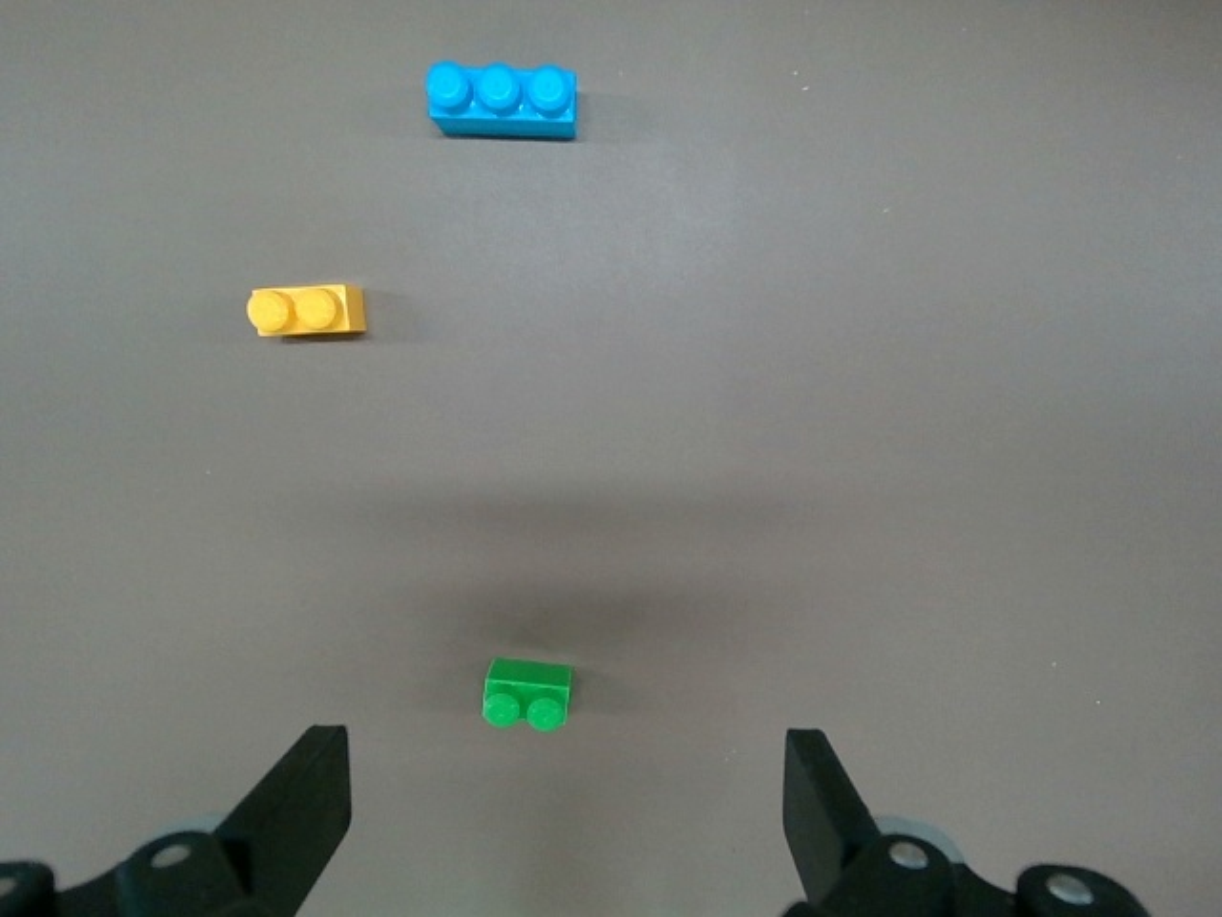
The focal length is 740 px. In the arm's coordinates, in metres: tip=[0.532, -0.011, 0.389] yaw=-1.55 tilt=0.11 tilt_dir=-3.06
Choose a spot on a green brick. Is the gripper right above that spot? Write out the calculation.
Green brick: at (527, 694)
Where the gripper would land: (599, 444)
Gap right in the picture ≈ -0.057 m
Gap up in the picture ≈ -0.182 m
Picture right, in the arm's axes = (cos(yaw), sin(yaw)) = (cos(-1.55), sin(-1.55)) = (0.021, -1.000)
Picture up, in the arm's axes = (-sin(yaw), cos(yaw)) = (1.000, 0.021)
Move = gap right × picture right + gap up × picture up = -0.057 × (0.021, -1.000) + (-0.182) × (1.000, 0.021) = (-0.183, 0.053) m
Goal = tip + move = (0.532, -0.011) + (-0.183, 0.053) = (0.349, 0.042) m
Distance to move = √((-0.183)² + 0.053²) = 0.191 m
Lined up (within 0.02 m)? 0.191 ≥ 0.02, so no
